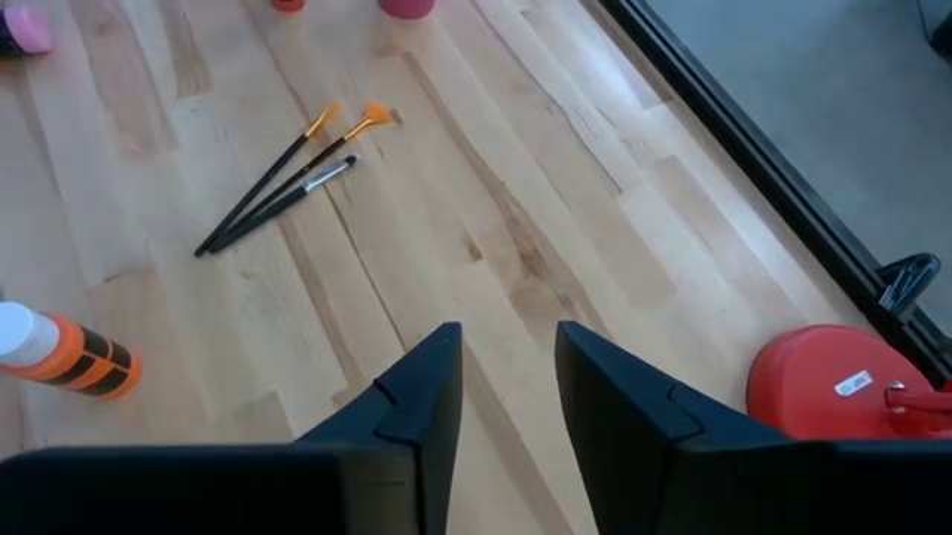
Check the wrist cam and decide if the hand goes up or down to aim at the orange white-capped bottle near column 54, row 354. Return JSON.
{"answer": "down"}
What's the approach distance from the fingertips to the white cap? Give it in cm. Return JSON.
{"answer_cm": 10}
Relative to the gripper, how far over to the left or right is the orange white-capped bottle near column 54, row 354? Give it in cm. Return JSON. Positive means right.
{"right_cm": -22}
